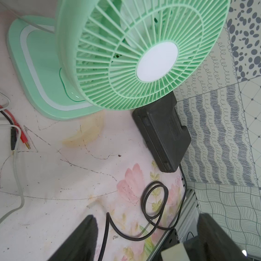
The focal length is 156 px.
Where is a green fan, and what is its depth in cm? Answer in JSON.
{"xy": [133, 52], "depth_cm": 17.1}
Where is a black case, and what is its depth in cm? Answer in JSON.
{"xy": [163, 137], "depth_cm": 49.1}
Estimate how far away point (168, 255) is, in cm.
12.9
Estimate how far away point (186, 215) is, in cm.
65.8
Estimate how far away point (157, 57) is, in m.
0.191
